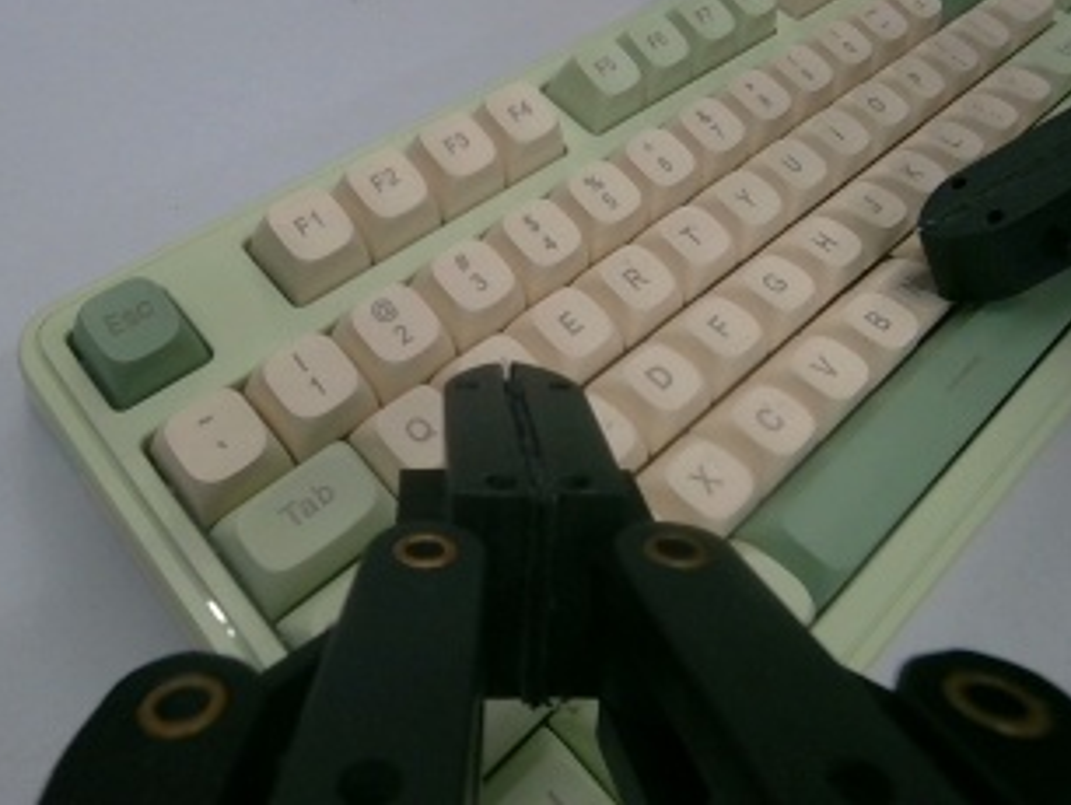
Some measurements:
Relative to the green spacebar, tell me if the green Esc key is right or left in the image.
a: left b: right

a

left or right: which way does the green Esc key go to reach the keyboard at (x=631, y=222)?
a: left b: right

b

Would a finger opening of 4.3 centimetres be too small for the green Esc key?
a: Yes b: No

b

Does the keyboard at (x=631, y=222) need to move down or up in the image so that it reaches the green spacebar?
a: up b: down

b

